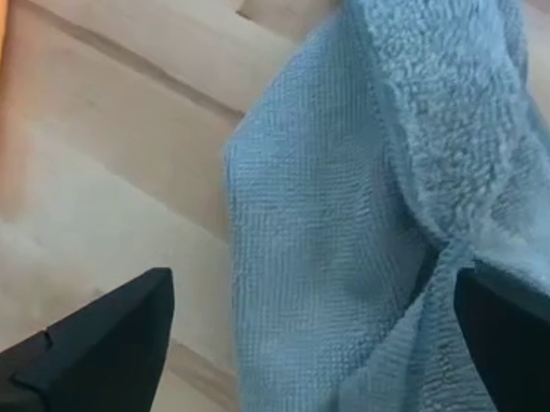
Question: Would you say point (x=422, y=259) or point (x=86, y=56) is farther from the camera? Answer in a sentence.
Answer: From the camera's viewpoint, the farther of point (x=422, y=259) and point (x=86, y=56) is point (x=86, y=56).

Question: Find the distance between the cloth seen at (x=405, y=238) and the camera. Measure in millimeters. Answer in a sentence.
Answer: The z-distance from the camera to the cloth seen at (x=405, y=238) is 149 mm.

Question: Let me know the depth of point (x=255, y=138). Measure in millimeters. Answer in a sentence.
Answer: Point (x=255, y=138) sits 164 mm from the camera.

Question: What's the distance from my viewpoint to point (x=257, y=361), in millimeters? Answer in a sentence.
Answer: The depth at point (x=257, y=361) is 158 mm.

Question: How distant is point (x=86, y=56) from the cloth seen at (x=405, y=238), in millimeters? Answer in a sentence.
Answer: The 3D distance between the cloth seen at (x=405, y=238) and point (x=86, y=56) comes to 165 mm.

